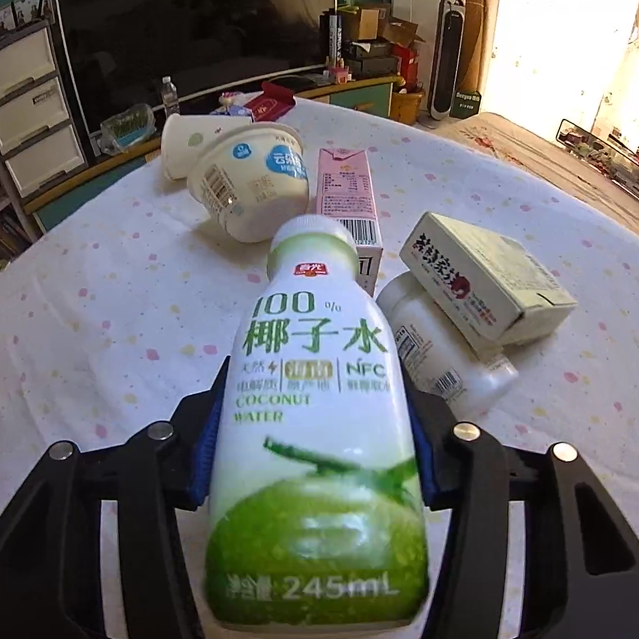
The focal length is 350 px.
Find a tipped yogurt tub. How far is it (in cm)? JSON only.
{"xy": [253, 187], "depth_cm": 21.1}
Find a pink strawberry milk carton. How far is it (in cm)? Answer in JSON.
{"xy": [349, 193], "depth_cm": 22.2}
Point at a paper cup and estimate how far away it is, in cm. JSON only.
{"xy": [186, 142], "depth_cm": 28.9}
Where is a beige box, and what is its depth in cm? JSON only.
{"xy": [484, 278], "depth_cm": 13.7}
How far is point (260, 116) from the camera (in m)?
0.396
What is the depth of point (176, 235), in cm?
27.1
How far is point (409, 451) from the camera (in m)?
0.070
